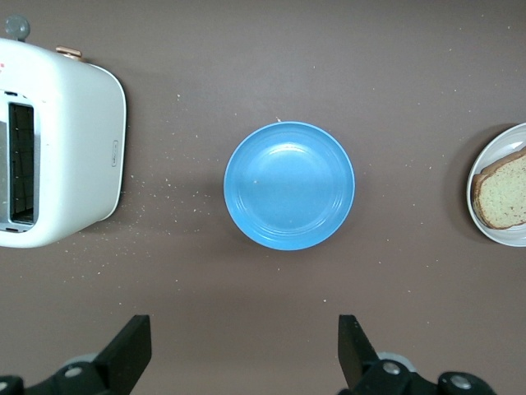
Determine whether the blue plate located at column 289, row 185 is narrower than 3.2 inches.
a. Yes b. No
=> b
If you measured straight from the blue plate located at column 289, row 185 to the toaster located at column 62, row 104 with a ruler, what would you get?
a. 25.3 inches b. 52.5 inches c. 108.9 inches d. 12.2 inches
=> d
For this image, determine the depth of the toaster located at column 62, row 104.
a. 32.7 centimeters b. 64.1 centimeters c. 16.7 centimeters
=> a
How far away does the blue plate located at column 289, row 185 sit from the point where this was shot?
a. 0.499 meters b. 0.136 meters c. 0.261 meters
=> a
